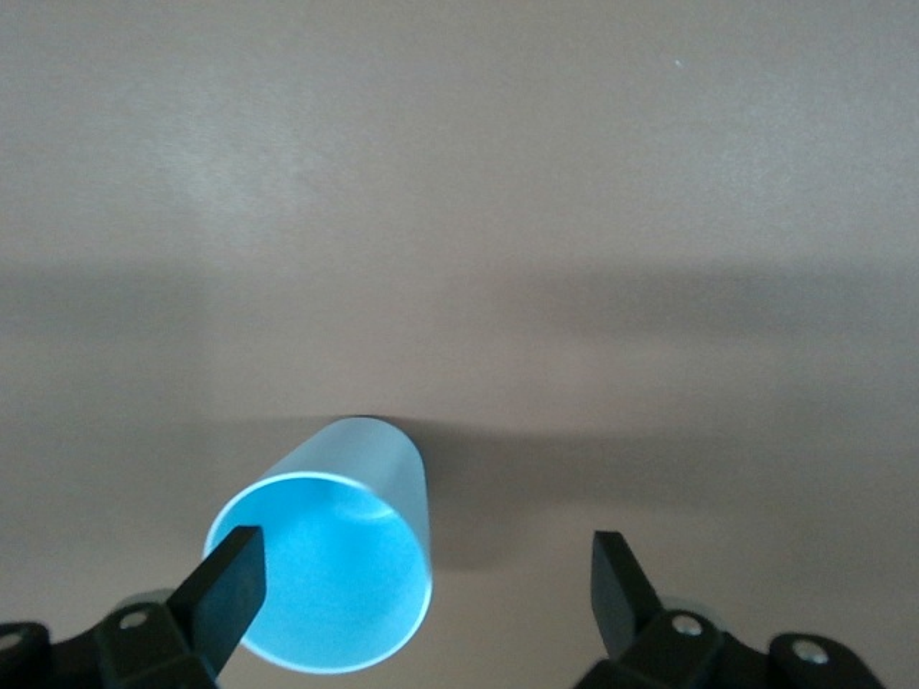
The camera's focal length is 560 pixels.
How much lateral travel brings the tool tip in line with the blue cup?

Left by 1.9 in.

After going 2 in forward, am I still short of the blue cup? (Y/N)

Y.

